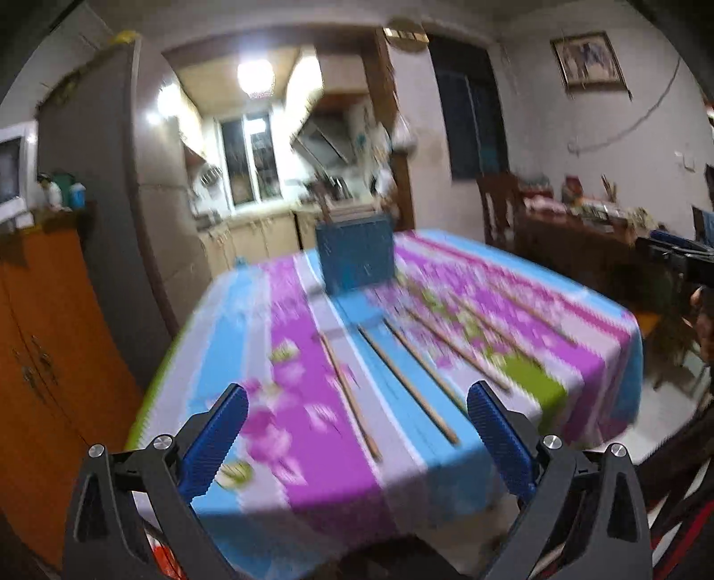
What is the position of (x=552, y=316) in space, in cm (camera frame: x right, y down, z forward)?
(30.9, 1.9, 35.4)

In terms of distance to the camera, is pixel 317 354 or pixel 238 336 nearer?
pixel 317 354

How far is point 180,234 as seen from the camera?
983 mm

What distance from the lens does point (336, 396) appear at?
285 mm

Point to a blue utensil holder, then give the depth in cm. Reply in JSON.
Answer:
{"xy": [356, 254], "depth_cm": 49.7}

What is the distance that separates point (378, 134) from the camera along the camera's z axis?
161.5 centimetres

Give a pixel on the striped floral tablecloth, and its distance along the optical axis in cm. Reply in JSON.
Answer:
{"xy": [313, 446], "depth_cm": 22.7}

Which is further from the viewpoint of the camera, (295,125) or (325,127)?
(295,125)

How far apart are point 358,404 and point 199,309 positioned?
0.483m

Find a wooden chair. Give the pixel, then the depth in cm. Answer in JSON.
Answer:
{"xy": [496, 210], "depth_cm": 191.7}

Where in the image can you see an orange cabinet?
[49,357]

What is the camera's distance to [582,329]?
0.305m

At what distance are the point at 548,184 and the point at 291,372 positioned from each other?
2.456 meters

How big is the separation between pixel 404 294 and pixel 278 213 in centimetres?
291.8

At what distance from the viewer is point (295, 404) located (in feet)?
0.921

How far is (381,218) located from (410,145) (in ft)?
4.484

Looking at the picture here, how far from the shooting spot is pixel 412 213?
5.635 ft

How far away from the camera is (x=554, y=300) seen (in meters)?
0.396

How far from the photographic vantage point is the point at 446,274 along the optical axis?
0.558 metres

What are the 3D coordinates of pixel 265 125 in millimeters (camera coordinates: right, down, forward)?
(-1237, -2443, 3040)

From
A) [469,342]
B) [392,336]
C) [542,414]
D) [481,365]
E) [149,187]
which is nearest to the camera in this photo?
[542,414]
